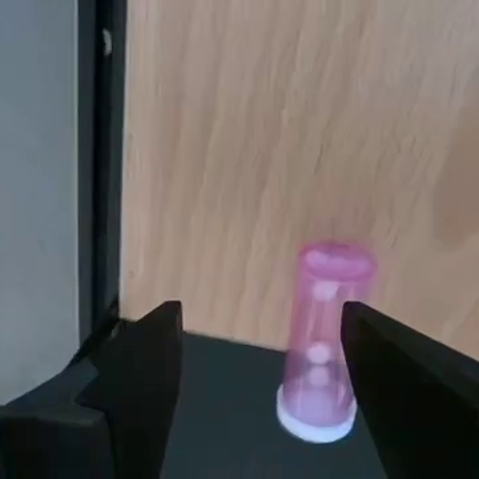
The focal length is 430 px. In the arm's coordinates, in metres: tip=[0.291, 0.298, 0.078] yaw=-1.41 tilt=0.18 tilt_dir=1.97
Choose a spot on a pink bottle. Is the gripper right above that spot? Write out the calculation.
Pink bottle: pixel (326, 338)
Spot straight below the gripper: (280, 271)
Gap right in the picture ≈ 0.016 m
Gap up in the picture ≈ -0.022 m
Picture right, in the arm's axes = (cos(yaw), sin(yaw)) = (cos(-1.41), sin(-1.41)) = (0.160, -0.987)
Picture up, in the arm's axes = (-sin(yaw), cos(yaw)) = (0.987, 0.160)
Move = gap right × picture right + gap up × picture up = 0.016 × (0.160, -0.987) + (-0.022) × (0.987, 0.160) = (-0.019, -0.019) m
Target = tip + move = (0.291, 0.298) + (-0.019, -0.019) = (0.272, 0.279) m
Distance to move = √((-0.019)² + (-0.019)²) = 0.027 m
Lined up (within 0.02 m)? 0.027 ≥ 0.02, so no
